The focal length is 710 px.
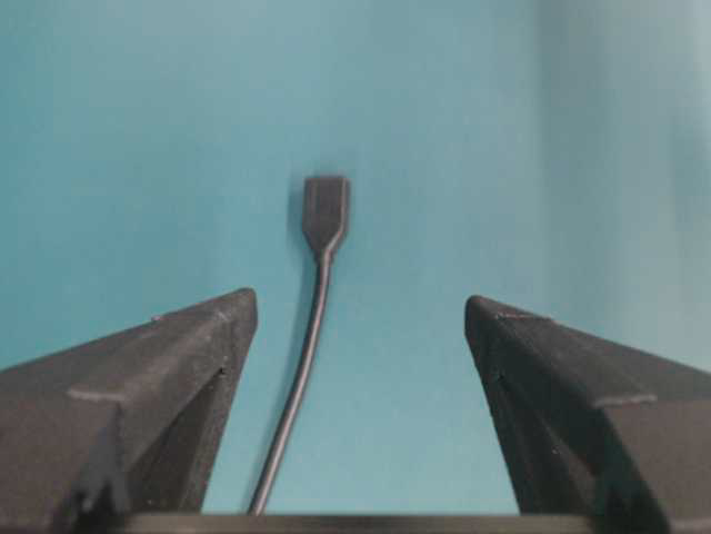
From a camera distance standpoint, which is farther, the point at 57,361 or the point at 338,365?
the point at 338,365

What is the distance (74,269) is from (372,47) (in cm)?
14.7

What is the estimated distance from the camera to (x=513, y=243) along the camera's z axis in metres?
0.27

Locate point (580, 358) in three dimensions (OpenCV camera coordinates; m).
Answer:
(0.032, 0.013, 0.094)

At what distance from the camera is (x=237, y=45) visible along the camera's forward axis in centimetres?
28.7

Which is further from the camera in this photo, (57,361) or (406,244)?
(406,244)

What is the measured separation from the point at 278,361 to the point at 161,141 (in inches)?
3.88

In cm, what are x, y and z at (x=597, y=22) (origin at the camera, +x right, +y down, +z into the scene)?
(10.3, -9.7, 28.5)

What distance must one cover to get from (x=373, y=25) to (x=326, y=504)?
18.8 centimetres

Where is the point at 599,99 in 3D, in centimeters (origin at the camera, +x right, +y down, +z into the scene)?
(10.2, -6.5, 28.0)

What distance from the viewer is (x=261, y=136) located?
0.28 meters

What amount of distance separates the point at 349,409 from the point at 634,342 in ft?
0.36

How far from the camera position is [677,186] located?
27.4 centimetres

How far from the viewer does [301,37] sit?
28.7cm

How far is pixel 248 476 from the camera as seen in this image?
0.859 feet

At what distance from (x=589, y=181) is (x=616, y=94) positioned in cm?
3.8

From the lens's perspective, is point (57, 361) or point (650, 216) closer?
point (57, 361)

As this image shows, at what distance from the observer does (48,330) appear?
0.27 metres

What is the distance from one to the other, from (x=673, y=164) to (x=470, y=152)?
80mm

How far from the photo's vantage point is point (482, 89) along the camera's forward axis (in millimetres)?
282

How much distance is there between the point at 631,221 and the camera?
10.71 inches
